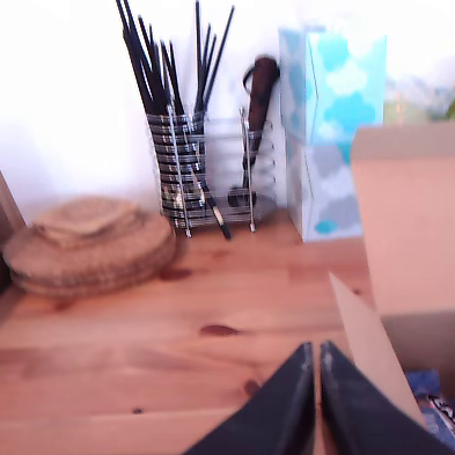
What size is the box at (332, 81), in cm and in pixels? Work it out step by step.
Physical size ≈ 11.9 cm
Endpoints: (332, 31), (332, 144)
Apparent size = 144 − 31 = 113 px
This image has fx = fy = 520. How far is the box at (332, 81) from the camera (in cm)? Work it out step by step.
Depth = focal length × physical size / apparent size = 520 × 11.9 / 113 = 54.8 cm
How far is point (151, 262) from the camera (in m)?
0.548
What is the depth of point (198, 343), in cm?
44.2
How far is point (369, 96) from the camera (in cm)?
58.9
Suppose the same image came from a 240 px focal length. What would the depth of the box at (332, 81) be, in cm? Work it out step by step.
Depth = focal length × physical size / apparent size = 240 × 11.9 / 113 = 25.3 cm
